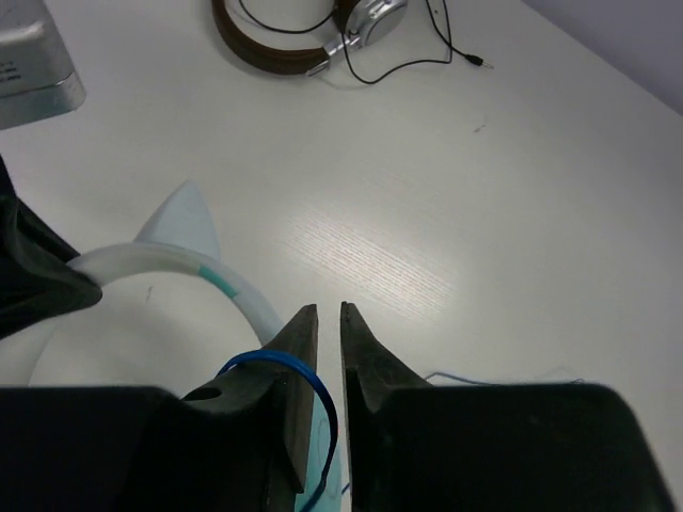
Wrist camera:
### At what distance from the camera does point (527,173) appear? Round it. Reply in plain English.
From the viewpoint of this photo, point (527,173) is 48 centimeters away.

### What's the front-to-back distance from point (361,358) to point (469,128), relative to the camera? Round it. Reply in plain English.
The offset in depth of point (469,128) relative to point (361,358) is 38 centimeters.

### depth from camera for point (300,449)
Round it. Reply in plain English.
The camera is separated from point (300,449) by 10 centimeters.

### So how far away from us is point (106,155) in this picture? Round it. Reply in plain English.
The scene depth at point (106,155) is 37 centimeters.

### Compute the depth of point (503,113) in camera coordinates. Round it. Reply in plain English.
Point (503,113) appears at a camera distance of 49 centimeters.

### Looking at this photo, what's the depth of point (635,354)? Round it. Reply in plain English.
Point (635,354) has a depth from the camera of 49 centimeters.

